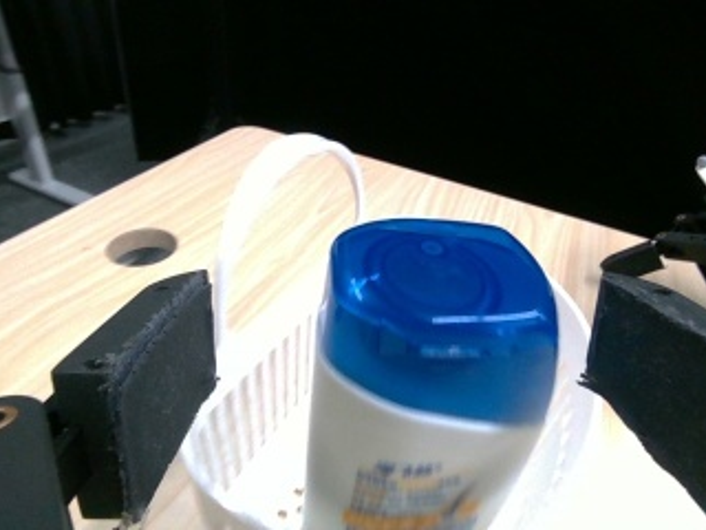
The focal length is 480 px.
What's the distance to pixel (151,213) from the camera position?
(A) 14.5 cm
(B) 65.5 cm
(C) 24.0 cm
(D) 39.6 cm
(D) 39.6 cm
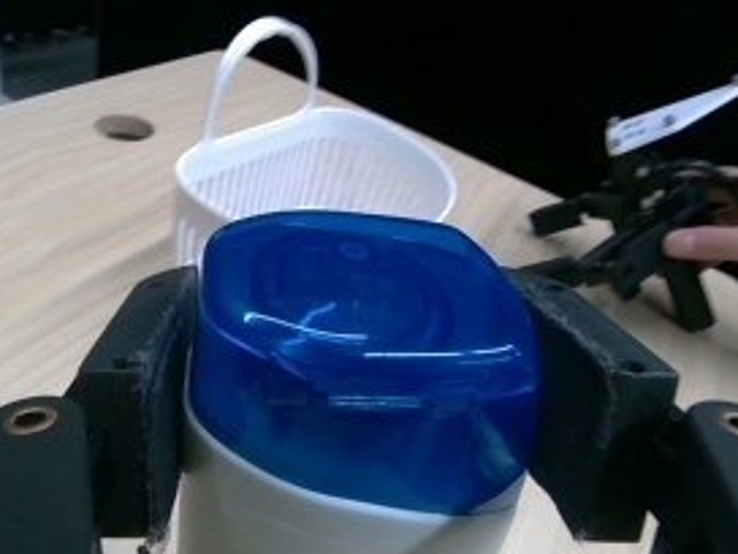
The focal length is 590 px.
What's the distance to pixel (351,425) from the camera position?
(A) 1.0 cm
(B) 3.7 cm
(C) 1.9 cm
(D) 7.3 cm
(D) 7.3 cm
